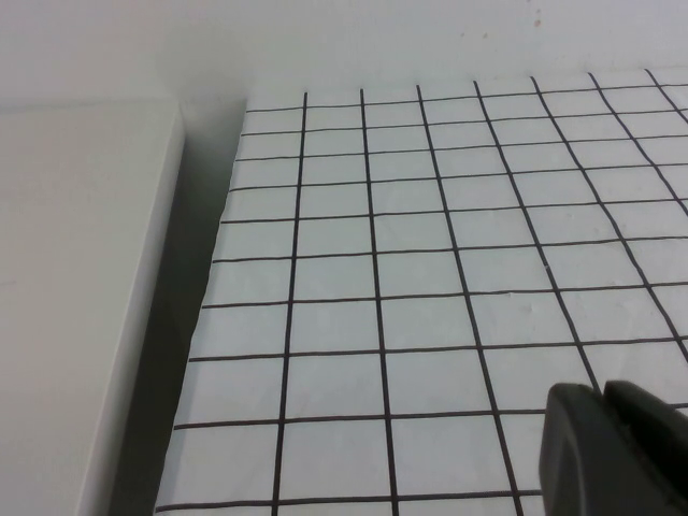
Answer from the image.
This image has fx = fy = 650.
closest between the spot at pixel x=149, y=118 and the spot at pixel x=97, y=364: The spot at pixel x=97, y=364.
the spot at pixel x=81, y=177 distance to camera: 54 cm.
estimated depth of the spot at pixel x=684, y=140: 54 cm.
